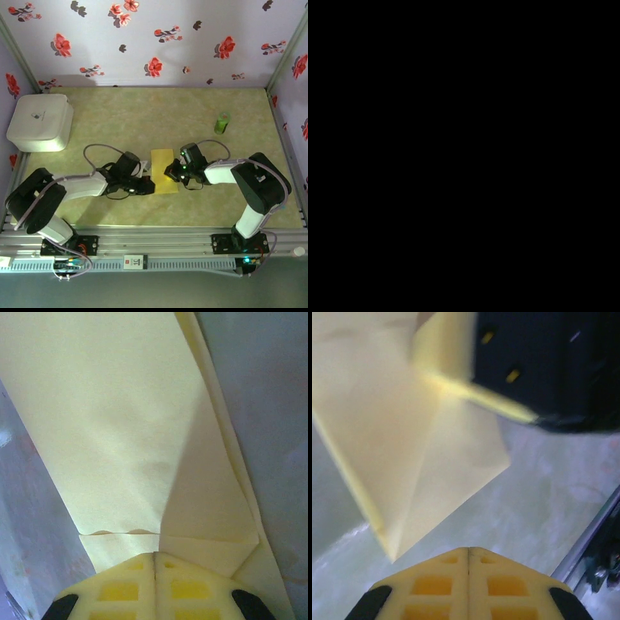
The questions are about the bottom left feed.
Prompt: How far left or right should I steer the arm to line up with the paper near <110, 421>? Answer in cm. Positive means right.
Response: -1.5

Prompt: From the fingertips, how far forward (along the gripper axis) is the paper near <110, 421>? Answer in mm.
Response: 16

